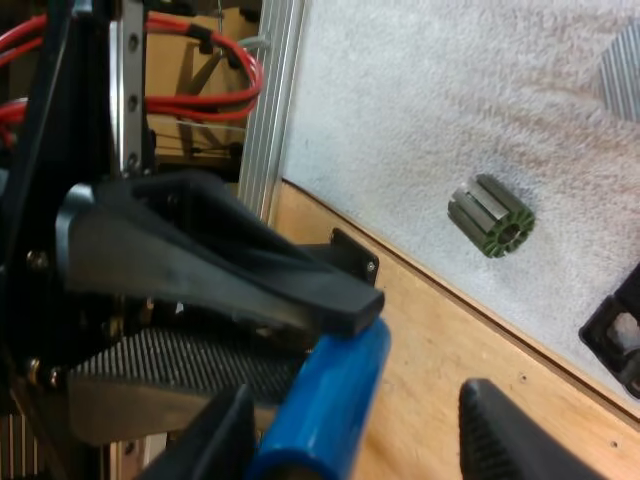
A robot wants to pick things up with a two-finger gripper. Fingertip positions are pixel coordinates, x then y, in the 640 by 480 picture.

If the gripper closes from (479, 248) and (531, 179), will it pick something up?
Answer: Yes

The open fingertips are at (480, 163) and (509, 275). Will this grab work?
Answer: Yes

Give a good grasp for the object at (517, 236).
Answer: [[479, 258], [529, 166]]

